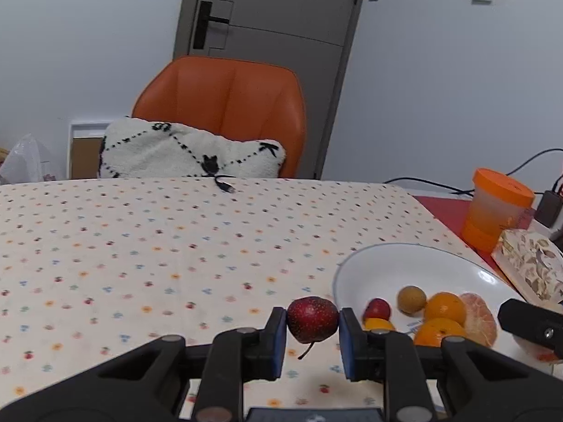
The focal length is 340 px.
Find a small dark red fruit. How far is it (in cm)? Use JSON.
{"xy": [312, 319], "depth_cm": 14.2}
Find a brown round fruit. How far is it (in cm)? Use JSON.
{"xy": [412, 299], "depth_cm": 28.5}
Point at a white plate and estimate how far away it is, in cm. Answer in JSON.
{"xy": [414, 262], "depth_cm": 33.5}
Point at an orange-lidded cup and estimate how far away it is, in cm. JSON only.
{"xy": [496, 210], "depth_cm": 43.5}
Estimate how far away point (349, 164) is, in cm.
166.6
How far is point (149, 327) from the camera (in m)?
0.227
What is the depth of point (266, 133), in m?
0.841
